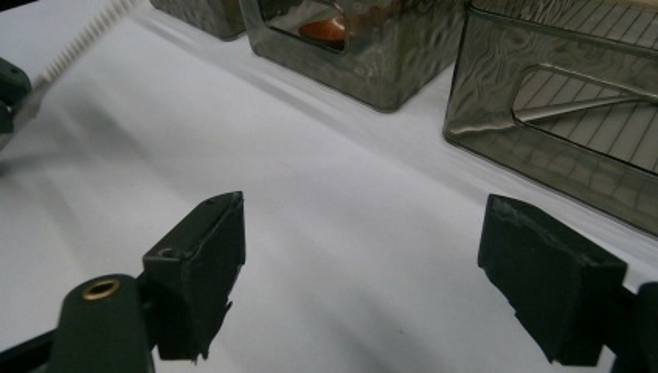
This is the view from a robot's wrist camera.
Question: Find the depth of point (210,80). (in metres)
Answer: 0.269 metres

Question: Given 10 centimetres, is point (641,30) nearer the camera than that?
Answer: no

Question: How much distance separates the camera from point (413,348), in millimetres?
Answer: 130 millimetres

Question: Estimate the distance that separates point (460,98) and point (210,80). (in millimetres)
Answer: 192 millimetres

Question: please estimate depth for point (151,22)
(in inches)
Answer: 13.8 inches

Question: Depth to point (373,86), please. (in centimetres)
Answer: 21.3 centimetres

